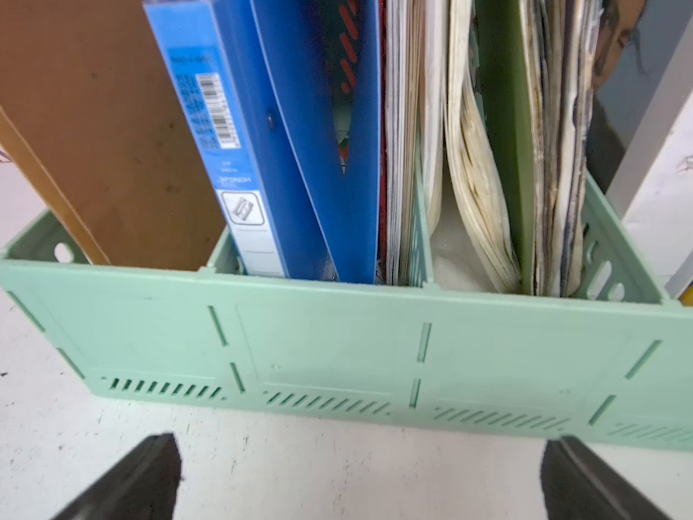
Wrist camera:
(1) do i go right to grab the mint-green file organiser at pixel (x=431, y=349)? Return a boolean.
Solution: True
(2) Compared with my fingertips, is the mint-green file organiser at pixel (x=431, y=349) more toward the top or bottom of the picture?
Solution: Top
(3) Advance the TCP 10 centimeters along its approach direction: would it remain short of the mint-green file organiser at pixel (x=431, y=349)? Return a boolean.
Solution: False
